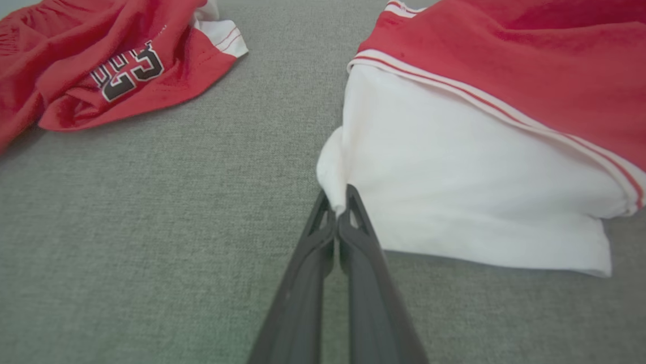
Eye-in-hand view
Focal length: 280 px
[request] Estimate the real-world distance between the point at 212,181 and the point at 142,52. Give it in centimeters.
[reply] 9.9 cm or so.
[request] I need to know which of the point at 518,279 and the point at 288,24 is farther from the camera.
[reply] The point at 288,24, I'd say.
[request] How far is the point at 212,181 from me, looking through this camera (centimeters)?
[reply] It's roughly 13.7 cm from the lens.
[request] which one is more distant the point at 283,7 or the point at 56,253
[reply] My answer is the point at 283,7.
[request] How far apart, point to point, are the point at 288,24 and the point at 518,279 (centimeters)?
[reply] Approximately 23.9 cm.
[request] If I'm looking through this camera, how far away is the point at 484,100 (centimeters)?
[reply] Close to 15.2 cm.
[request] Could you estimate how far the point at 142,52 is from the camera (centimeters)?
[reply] About 16.5 cm from the camera.
